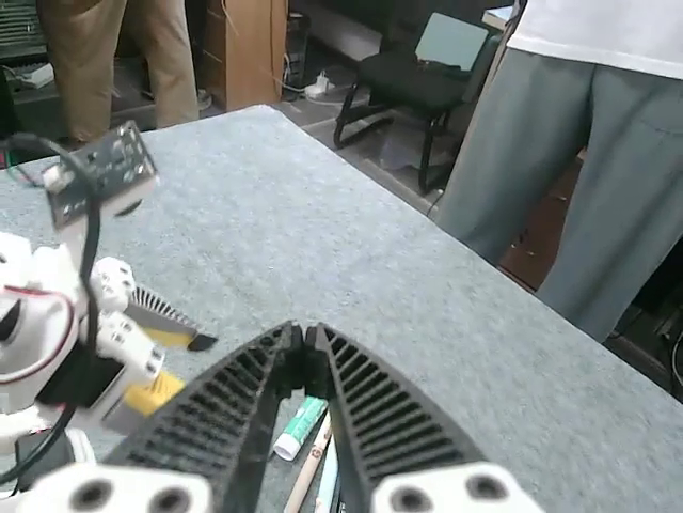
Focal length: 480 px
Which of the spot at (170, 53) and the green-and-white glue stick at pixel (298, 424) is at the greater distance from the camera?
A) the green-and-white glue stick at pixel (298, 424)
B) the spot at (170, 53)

B) the spot at (170, 53)

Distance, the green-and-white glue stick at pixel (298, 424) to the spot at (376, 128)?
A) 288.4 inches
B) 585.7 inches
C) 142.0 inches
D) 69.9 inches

D) 69.9 inches

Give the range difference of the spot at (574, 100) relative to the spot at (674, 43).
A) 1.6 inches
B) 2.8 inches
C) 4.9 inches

C) 4.9 inches

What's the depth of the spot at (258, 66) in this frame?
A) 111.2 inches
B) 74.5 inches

B) 74.5 inches

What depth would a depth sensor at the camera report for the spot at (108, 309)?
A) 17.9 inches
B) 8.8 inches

B) 8.8 inches

